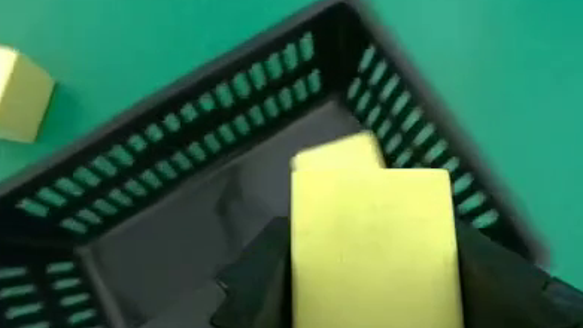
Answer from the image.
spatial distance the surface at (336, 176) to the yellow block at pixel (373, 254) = 1.6 cm.
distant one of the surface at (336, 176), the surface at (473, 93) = The surface at (473, 93).
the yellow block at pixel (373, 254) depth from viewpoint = 8.4 cm.
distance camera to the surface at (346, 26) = 16.8 cm.
